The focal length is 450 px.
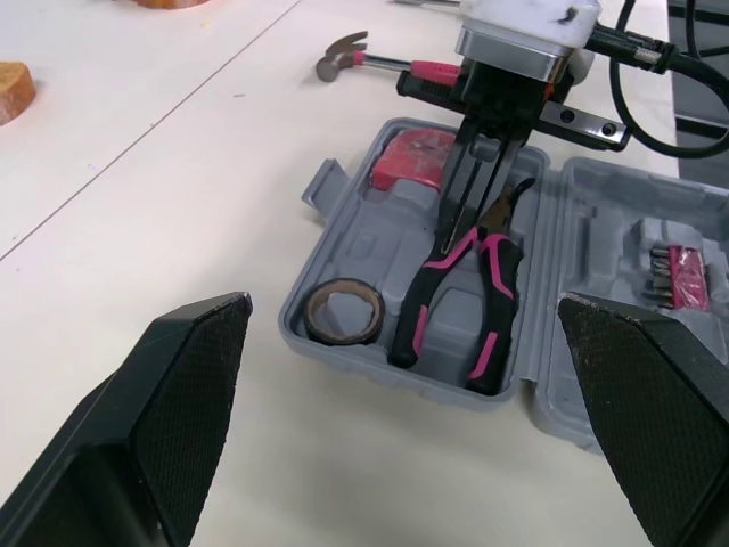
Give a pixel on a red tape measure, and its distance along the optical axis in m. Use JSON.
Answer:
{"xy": [414, 155], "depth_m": 0.305}

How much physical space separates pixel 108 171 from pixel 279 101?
0.469 feet

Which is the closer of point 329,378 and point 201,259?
point 329,378

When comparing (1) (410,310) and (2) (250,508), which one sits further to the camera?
(1) (410,310)

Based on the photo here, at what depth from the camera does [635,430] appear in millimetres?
74

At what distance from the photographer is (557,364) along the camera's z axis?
8.45 inches

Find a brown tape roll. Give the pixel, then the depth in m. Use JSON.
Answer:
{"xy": [347, 312], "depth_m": 0.237}

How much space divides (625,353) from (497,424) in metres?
0.144

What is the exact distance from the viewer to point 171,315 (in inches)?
3.11

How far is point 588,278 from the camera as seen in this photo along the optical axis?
25.4cm

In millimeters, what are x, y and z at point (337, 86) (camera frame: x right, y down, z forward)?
(-24, -162, 389)

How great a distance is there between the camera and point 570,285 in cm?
24.9

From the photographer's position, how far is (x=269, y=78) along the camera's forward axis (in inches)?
15.53

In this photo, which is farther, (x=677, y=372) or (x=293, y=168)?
(x=293, y=168)

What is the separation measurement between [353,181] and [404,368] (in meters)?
0.127

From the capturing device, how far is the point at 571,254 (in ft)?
0.855

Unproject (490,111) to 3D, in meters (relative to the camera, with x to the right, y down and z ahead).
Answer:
(0.059, -0.076, 0.211)

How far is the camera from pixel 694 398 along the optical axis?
0.200 ft

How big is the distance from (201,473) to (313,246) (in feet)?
0.608
